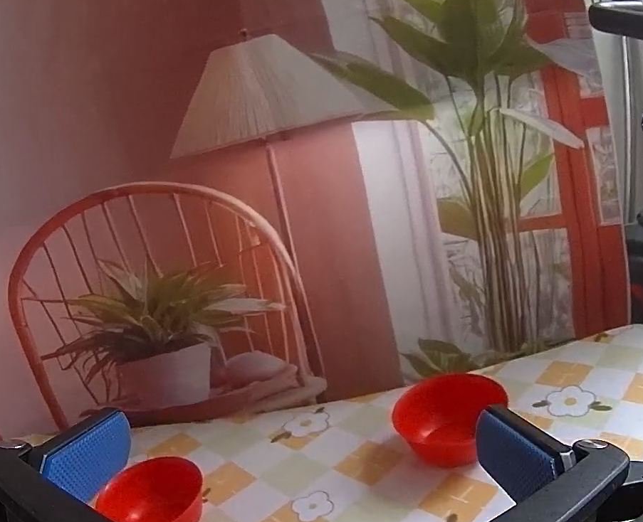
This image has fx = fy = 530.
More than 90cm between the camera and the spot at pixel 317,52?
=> No.
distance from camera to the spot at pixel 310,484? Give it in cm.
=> 50.8cm.
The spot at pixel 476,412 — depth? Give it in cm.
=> 52.2cm.
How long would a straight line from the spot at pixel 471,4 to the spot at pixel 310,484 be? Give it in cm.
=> 61.7cm.
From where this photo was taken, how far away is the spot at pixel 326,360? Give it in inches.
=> 30.0in.
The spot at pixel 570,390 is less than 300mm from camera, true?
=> No.
